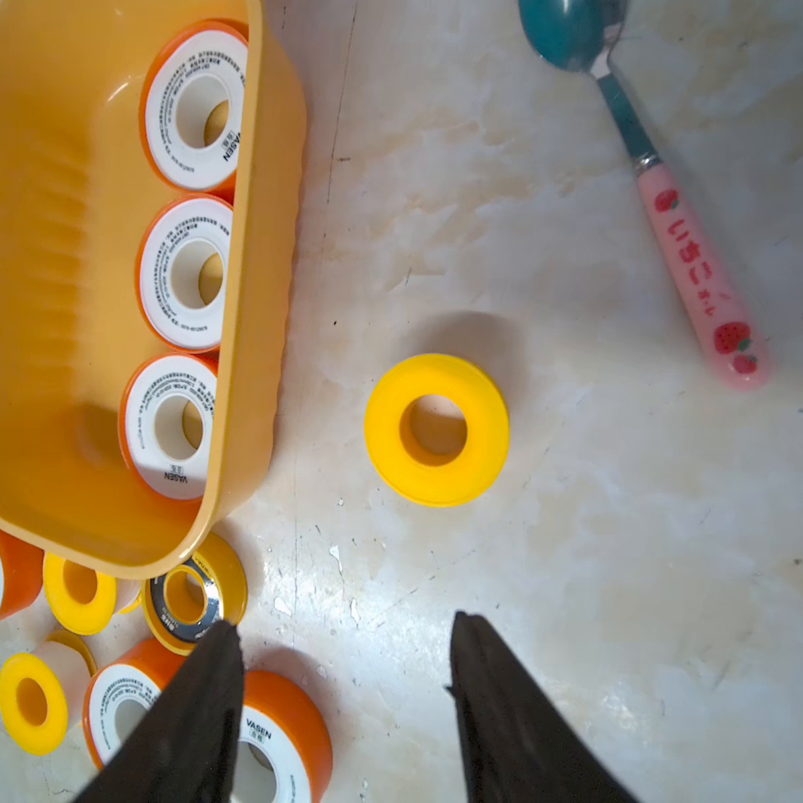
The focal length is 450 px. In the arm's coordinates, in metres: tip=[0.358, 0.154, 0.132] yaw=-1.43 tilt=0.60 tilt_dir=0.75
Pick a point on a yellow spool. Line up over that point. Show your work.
Yellow spool: at (439, 480)
Going straight down, the gripper lands at: (444, 512)
Offset right in the image ≈ 0.003 m
Offset up in the image ≈ 0.018 m
Image right, in the arm's axes = (cos(yaw), sin(yaw)) = (cos(-1.43), sin(-1.43)) = (0.140, -0.990)
Image up, in the arm's axes = (-sin(yaw), cos(yaw)) = (0.990, 0.140)
Move = offset right · image right + offset up · image up = 0.003 · (0.140, -0.990) + 0.018 · (0.990, 0.140) = (0.018, 0.000) m
New position = tip + move = (0.358, 0.154) + (0.018, 0.000) = (0.376, 0.154) m
Distance to move = √(0.018² + 0.000²) = 0.018 m
Lined up before the move (within 0.02 m)? 0.018 < 0.02, so yes
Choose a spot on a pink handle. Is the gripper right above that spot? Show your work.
Pink handle: at (734, 349)
Going straight down, the gripper lands at: (444, 512)
Offset right in the image ≈ 0.103 m
Offset up in the image ≈ 0.065 m
Image right, in the arm's axes = (cos(yaw), sin(yaw)) = (cos(-1.43), sin(-1.43)) = (0.140, -0.990)
Image up, in the arm's axes = (-sin(yaw), cos(yaw)) = (0.990, 0.140)
Move = offset right · image right + offset up · image up = 0.103 · (0.140, -0.990) + 0.065 · (0.990, 0.140) = (0.079, -0.093) m
New position = tip + move = (0.358, 0.154) + (0.079, -0.093) = (0.437, 0.061) m
Distance to move = √(0.079² + (-0.093)²) = 0.122 m
Lined up (within 0.02 m)? 0.122 ≥ 0.02, so no
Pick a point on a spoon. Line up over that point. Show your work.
Spoon: at (573, 29)
Going straight down, the gripper lands at: (444, 512)
Offset right in the image ≈ 0.053 m
Offset up in the image ≈ 0.181 m
Image right, in the arm's axes = (cos(yaw), sin(yaw)) = (cos(-1.43), sin(-1.43)) = (0.140, -0.990)
Image up, in the arm's axes = (-sin(yaw), cos(yaw)) = (0.990, 0.140)
Move = offset right · image right + offset up · image up = 0.053 · (0.140, -0.990) + 0.181 · (0.990, 0.140) = (0.187, -0.027) m
New position = tip + move = (0.358, 0.154) + (0.187, -0.027) = (0.545, 0.127) m
Distance to move = √(0.187² + (-0.027)²) = 0.189 m
Lined up before the move (within 0.02 m)? 0.189 ≥ 0.02, so no
